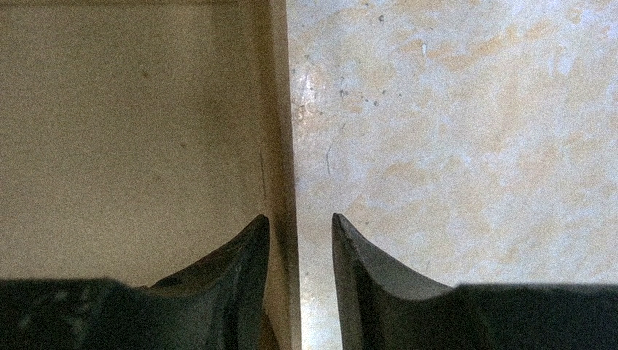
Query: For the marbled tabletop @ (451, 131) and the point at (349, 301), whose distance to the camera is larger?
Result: The marbled tabletop @ (451, 131)
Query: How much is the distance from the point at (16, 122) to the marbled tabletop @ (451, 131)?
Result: 0.225 m
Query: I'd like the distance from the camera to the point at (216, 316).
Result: 0.059 m
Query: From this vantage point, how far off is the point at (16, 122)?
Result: 0.136 m
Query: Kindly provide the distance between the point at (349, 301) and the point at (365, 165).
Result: 0.108 m
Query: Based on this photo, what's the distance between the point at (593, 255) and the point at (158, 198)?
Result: 0.359 m
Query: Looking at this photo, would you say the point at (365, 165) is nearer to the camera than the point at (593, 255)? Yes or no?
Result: Yes
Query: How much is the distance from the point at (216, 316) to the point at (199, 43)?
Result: 0.127 m
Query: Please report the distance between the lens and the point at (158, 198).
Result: 0.165 m
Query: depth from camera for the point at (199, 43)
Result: 0.145 m
